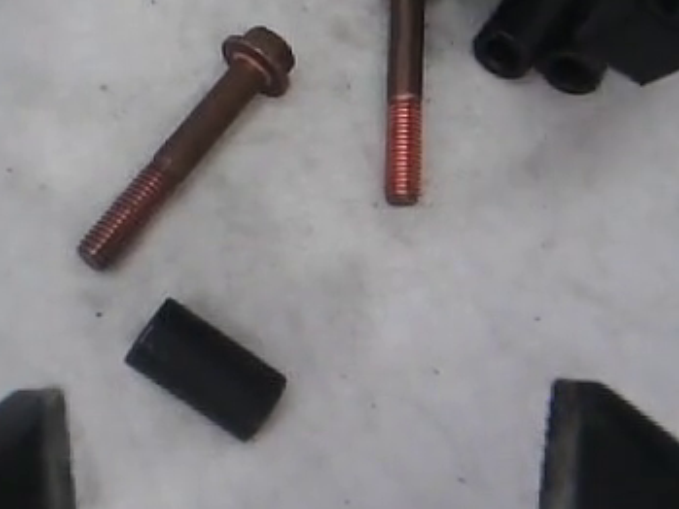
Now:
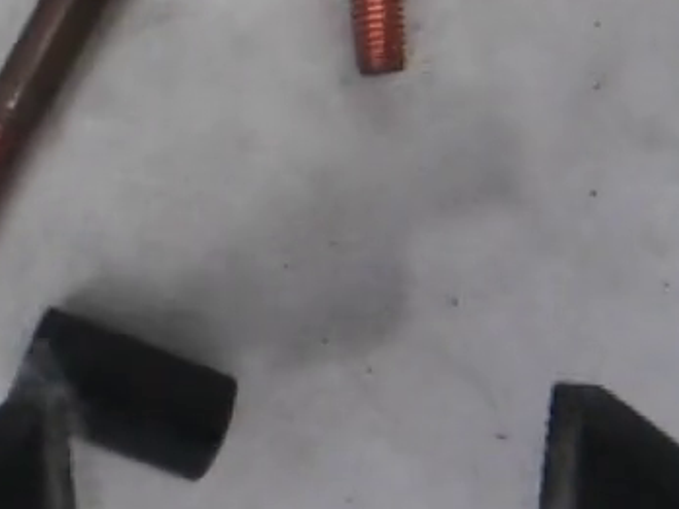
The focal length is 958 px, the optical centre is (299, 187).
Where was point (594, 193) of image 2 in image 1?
[538, 315]
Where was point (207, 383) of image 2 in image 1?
[264, 373]
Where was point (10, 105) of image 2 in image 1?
[168, 163]
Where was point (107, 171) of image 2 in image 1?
[214, 228]
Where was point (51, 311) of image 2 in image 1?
[166, 302]
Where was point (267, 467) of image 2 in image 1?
[293, 464]
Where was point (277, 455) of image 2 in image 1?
[301, 456]
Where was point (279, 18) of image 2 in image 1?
[338, 156]
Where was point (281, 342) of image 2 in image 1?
[314, 372]
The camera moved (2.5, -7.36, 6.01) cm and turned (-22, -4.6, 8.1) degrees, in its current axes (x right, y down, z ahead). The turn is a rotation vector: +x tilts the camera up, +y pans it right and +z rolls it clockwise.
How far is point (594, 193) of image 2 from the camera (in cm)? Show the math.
In image 1: (538, 315)
Lens distortion: small
With the camera's turn undone = (538, 315) rotated by (22, 4.6, -8.1) degrees = (620, -103)
Parallax in y = -103 - 193 = -296 px
Pixels from centre = -103 - 187 = -290 px
Depth = (focal length * move down - pixels from centre * move ahead) / parallax = (958 * (-7.36) - (-290) * 6.01) / (-296) = (-7050.88 - (-1742.9)) / (-296) = -5307.98 / (-296) = 17.9 cm
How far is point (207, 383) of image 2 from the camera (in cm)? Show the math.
In image 1: (264, 373)
Lens distortion: small
With the camera's turn undone = (264, 373) rotated by (22, 4.6, -8.1) degrees = (342, -1)
Parallax in y = -1 - 383 = -384 px
Pixels from centre = -1 - 187 = -188 px
Depth = (focal length * move down - pixels from centre * move ahead) / parallax = (958 * (-7.36) - (-188) * 6.01) / (-384) = (-7050.88 - (-1129.88)) / (-384) = -5921 / (-384) = 15.4 cm
